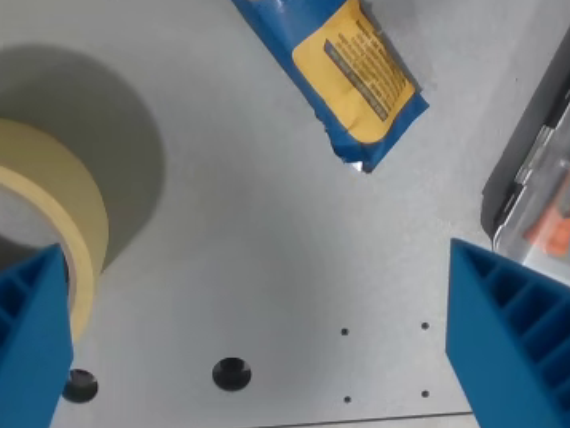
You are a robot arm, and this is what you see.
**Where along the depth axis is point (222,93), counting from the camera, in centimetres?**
38.9 cm

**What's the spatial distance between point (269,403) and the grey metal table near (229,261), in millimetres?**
76 mm

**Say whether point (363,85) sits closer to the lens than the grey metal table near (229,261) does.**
Yes

